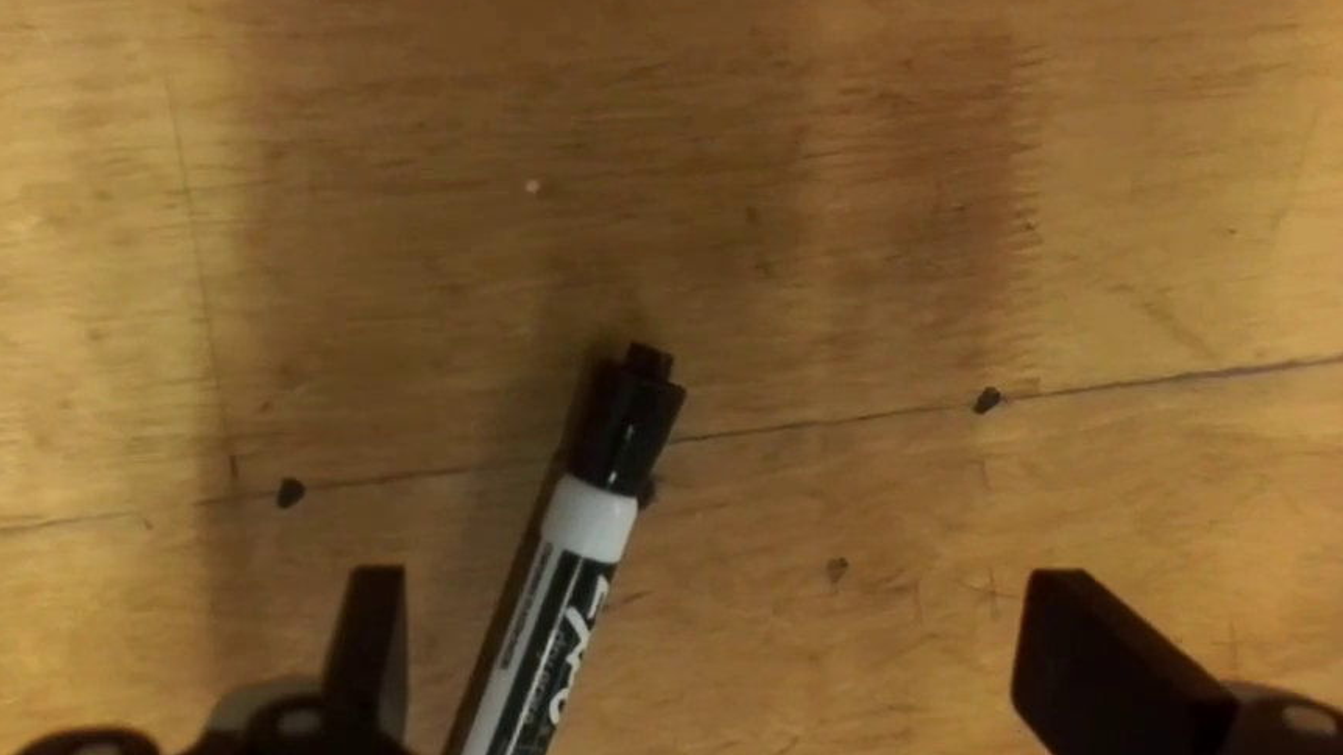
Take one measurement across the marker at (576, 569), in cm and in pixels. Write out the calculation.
True size ≈ 1.9 cm
Edges: (520, 548), (610, 583)
Apparent size = sqrt((610 - 520)^2 + (583 - 548)^2) = 97 px
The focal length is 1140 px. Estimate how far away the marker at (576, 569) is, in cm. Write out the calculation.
Distance = focal length * true size / apparent size = 1140 * 1.9 / 97 = 22.3 cm
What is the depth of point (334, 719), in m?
0.116
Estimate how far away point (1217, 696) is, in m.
0.126
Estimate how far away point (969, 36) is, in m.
0.225
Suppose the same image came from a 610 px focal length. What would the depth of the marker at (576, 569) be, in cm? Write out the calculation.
Distance = focal length * true size / apparent size = 610 * 1.9 / 97 = 11.9 cm
